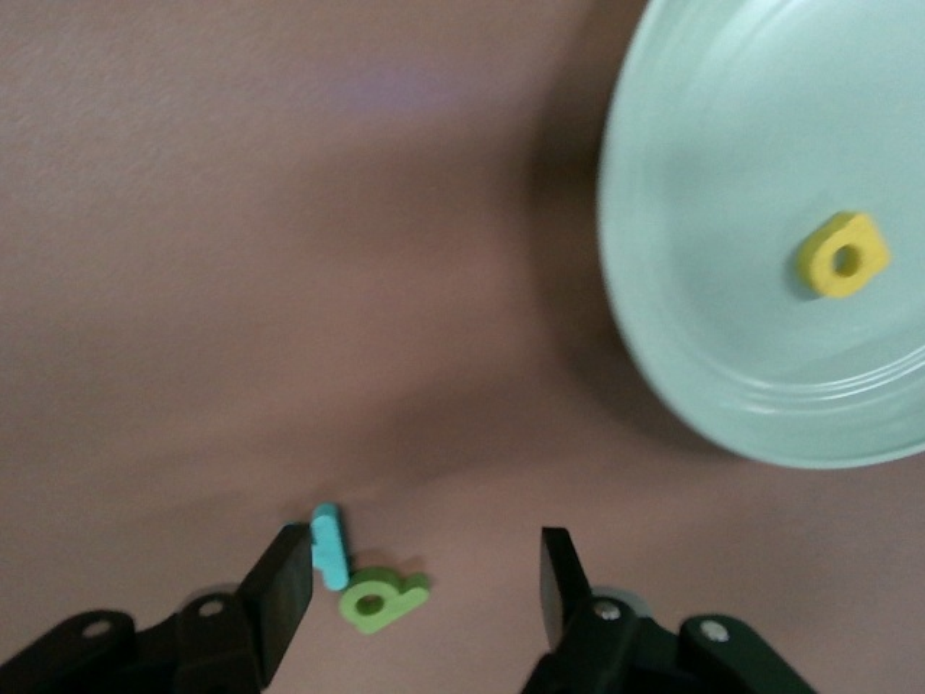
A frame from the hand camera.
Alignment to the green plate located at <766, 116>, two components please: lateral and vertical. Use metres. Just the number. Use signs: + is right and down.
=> (0.104, -0.130)
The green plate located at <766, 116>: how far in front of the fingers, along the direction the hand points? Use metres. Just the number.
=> 0.023
